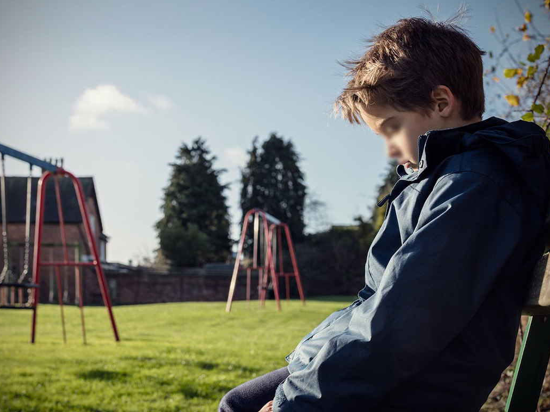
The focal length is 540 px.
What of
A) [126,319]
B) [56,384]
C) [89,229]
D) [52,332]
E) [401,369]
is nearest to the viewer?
[401,369]

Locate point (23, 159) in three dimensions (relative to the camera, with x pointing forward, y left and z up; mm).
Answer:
(7484, 3487, 647)

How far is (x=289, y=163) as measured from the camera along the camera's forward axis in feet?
147

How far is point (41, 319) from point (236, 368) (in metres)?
10.1

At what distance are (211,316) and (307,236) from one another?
84.1 ft

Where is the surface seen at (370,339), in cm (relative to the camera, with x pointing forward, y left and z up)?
(110, -19, -27)

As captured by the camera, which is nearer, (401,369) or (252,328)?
(401,369)

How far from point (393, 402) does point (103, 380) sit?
180 inches

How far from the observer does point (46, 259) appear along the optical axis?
31.7 m

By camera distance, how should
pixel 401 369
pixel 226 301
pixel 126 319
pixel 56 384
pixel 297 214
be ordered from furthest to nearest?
pixel 297 214
pixel 226 301
pixel 126 319
pixel 56 384
pixel 401 369

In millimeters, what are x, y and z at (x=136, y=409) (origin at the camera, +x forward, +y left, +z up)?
(4039, 1036, -1521)

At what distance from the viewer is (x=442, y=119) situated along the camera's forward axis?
1.48 metres

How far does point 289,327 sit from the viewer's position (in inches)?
442

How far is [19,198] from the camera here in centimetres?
3447

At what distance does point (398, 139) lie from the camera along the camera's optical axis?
5.00 feet

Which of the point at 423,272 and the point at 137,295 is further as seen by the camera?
the point at 137,295

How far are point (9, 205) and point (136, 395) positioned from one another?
33299mm

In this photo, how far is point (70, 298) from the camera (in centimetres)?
3165

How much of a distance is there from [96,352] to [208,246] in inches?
1148

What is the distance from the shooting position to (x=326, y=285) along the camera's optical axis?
33.4 meters

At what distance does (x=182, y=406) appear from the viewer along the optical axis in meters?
4.16

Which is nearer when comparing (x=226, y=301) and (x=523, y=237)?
(x=523, y=237)

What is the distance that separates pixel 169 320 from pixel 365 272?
12047 mm
